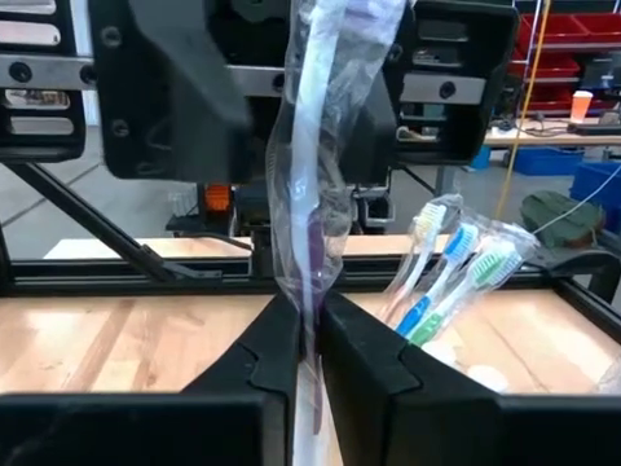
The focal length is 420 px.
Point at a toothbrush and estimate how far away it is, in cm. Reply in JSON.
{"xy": [498, 260], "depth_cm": 26.5}
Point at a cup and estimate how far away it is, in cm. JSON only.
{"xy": [581, 101], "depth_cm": 233.8}
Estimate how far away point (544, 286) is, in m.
0.538
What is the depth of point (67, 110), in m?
0.143
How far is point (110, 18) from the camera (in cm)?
11.2
